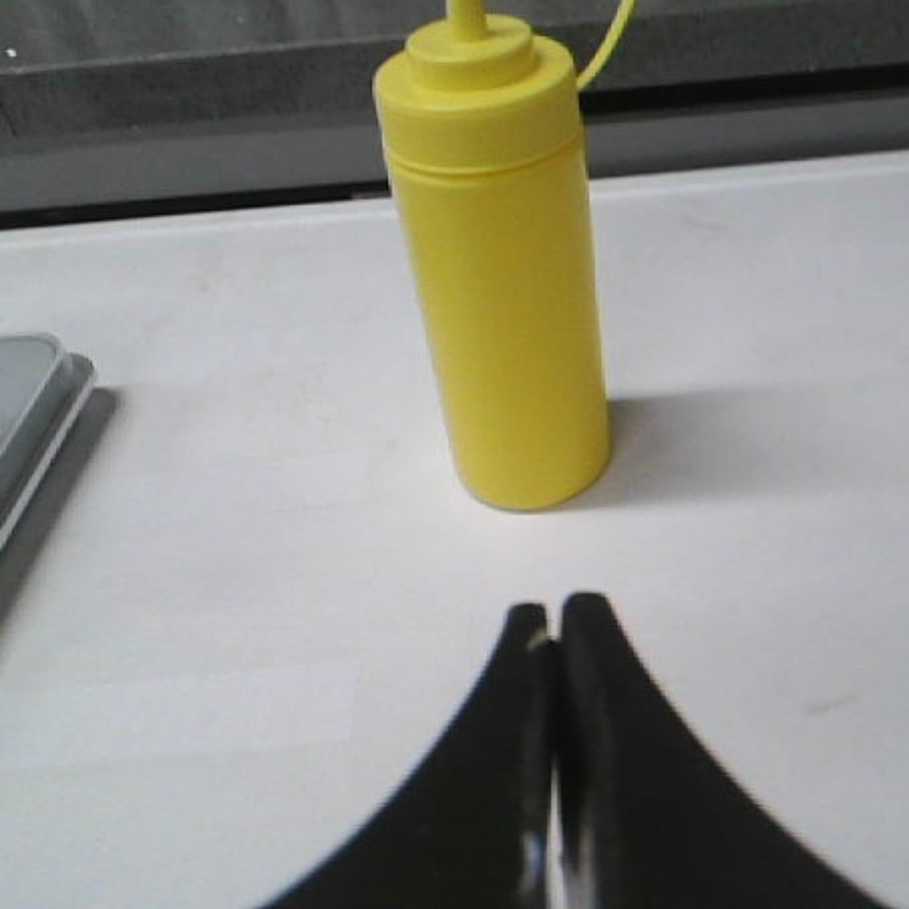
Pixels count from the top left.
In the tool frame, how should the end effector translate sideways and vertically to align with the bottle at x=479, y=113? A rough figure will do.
Move 3cm to the left and 5cm up.
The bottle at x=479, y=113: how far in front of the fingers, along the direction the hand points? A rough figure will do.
Close to 20cm.
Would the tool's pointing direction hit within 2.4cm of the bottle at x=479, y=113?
no
